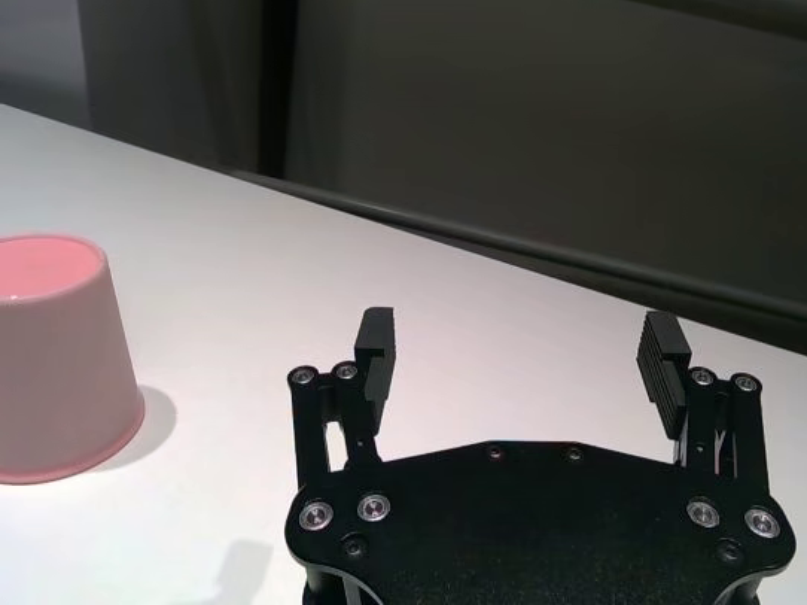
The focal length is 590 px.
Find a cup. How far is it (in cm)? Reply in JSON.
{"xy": [60, 353], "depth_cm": 21.8}
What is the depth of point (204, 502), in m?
0.241
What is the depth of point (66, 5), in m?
0.549
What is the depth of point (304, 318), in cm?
36.2
